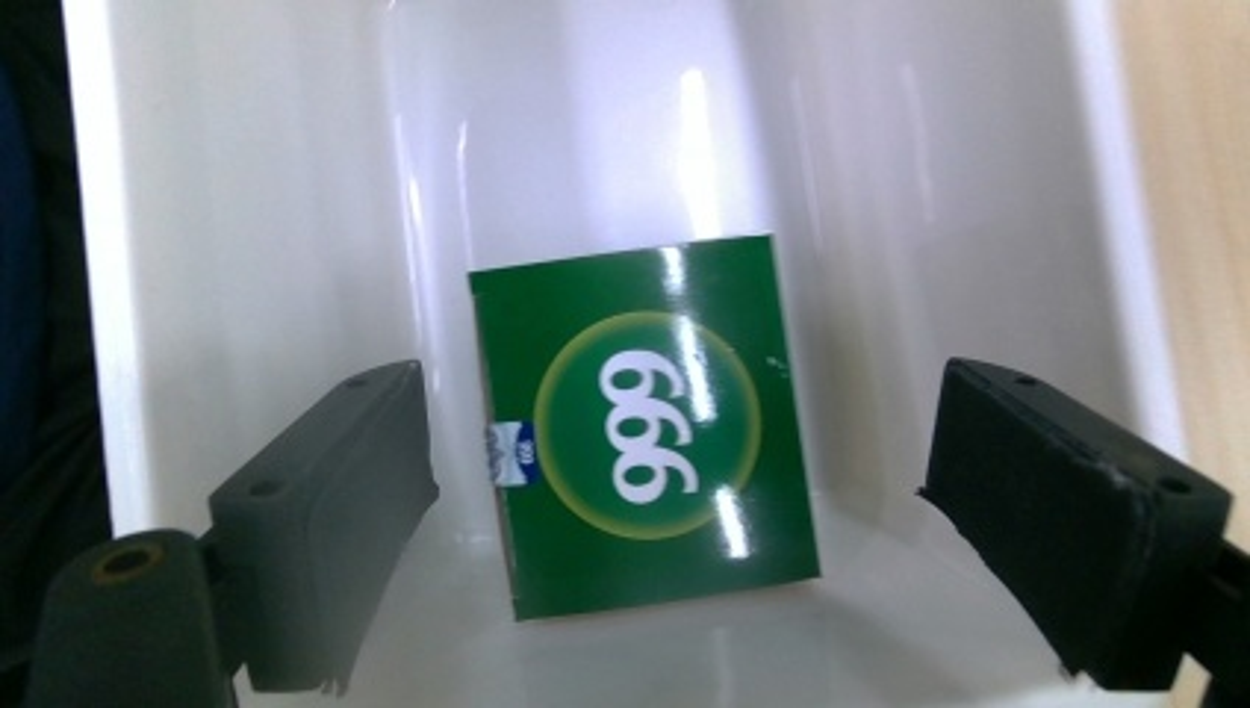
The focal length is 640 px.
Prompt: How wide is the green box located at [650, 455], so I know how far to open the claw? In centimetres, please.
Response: Roughly 7.2 centimeters

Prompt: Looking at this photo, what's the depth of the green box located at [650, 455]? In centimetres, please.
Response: Roughly 15.2 centimeters

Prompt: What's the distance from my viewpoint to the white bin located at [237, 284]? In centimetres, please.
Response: Roughly 14.0 centimeters

